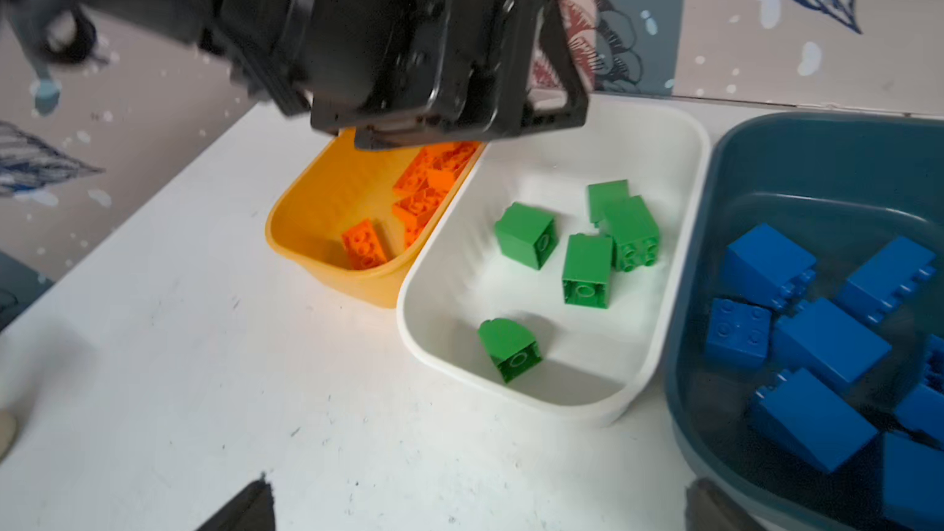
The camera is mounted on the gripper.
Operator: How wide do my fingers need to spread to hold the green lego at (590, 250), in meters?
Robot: 0.032 meters
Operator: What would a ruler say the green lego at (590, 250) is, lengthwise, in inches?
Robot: 1.9 inches
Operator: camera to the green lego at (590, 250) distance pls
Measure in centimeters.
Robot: 29.4 centimeters
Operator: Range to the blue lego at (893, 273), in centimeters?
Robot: 23.6 centimeters
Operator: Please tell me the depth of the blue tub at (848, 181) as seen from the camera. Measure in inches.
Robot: 11.4 inches
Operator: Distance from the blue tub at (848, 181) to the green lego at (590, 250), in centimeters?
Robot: 18.5 centimeters
